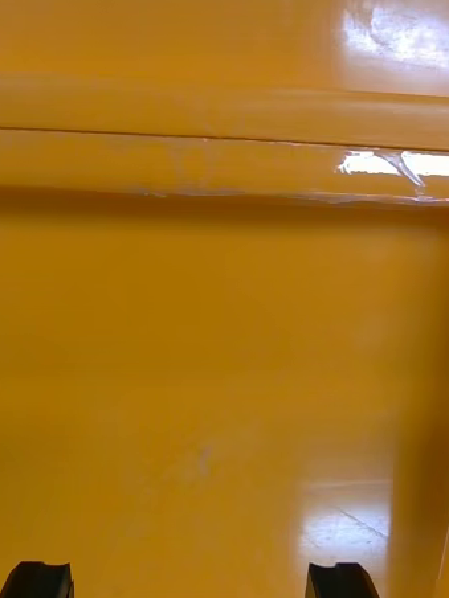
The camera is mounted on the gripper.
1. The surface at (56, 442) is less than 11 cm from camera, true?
Nope
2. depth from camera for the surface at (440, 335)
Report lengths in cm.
25.0 cm
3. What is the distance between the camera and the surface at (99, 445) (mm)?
236 mm
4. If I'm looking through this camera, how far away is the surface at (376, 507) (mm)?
266 mm
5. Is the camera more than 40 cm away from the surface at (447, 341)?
Nope
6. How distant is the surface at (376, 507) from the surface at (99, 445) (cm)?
14.4 cm
